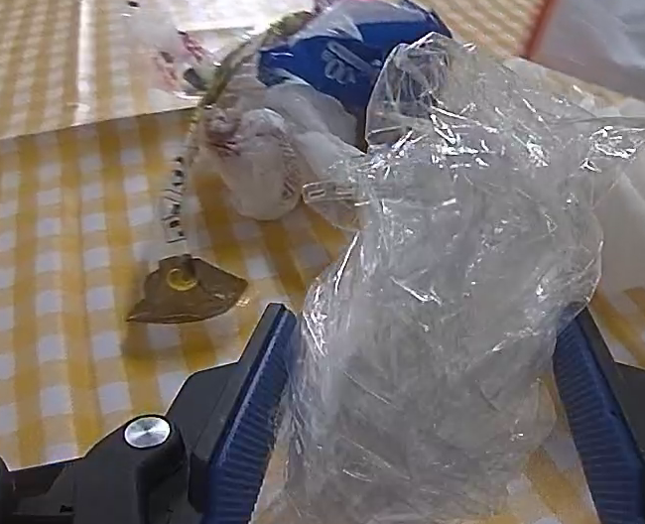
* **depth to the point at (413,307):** 0.103 m.
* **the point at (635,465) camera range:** 0.069 m.
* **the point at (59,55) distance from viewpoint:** 0.374 m.
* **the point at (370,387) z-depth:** 0.103 m.
